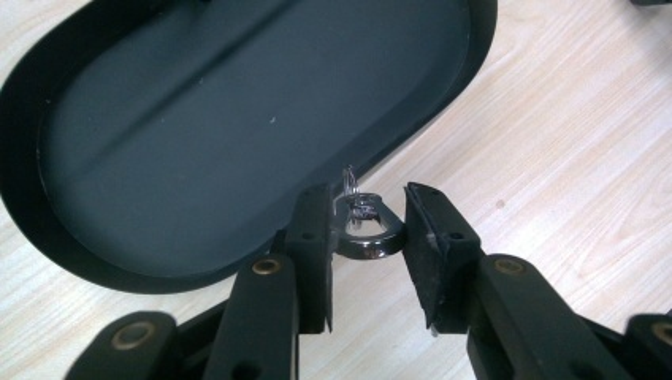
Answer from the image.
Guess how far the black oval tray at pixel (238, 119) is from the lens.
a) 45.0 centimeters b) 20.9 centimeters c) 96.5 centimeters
b
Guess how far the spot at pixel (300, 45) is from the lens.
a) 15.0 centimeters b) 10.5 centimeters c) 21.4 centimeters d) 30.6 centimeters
c
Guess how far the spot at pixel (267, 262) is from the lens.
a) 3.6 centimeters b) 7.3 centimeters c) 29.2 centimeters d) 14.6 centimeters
b
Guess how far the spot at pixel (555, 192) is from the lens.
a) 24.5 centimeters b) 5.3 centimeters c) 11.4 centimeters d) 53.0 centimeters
a
